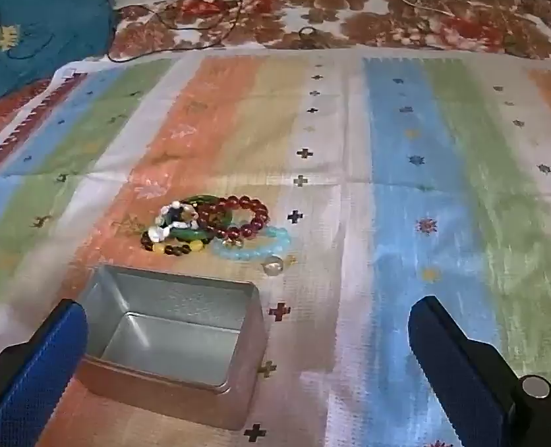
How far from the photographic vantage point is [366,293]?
1.158ft

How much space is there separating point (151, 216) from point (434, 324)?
406mm

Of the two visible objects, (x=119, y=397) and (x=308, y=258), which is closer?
(x=119, y=397)

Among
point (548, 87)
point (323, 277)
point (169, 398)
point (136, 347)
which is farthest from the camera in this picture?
point (548, 87)

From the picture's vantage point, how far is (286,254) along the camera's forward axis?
39.9 cm

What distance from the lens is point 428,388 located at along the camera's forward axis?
0.931 ft

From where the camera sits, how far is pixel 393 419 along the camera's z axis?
0.883 ft

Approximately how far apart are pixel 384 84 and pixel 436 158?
21.6cm

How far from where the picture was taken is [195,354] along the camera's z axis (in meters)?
0.322

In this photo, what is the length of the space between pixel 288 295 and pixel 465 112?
41.4 cm

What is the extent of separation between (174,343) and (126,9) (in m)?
1.080

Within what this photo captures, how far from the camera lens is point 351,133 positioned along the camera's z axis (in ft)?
1.754

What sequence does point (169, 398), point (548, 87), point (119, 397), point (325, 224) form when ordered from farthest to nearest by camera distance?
point (548, 87)
point (325, 224)
point (119, 397)
point (169, 398)

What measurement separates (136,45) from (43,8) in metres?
0.380

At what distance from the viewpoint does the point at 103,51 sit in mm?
893

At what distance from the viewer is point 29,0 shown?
3.053 feet

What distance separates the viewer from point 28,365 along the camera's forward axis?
7.5cm

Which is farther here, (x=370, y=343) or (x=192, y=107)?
(x=192, y=107)

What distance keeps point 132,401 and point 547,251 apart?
0.417 metres

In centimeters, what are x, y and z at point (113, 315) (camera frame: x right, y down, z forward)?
(-14.3, 8.5, 33.7)

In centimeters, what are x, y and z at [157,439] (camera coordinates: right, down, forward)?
(-8.7, 16.6, 26.7)

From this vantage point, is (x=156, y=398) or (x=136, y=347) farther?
(x=136, y=347)

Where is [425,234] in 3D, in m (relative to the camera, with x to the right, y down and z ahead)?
(0.154, 0.012, 0.397)
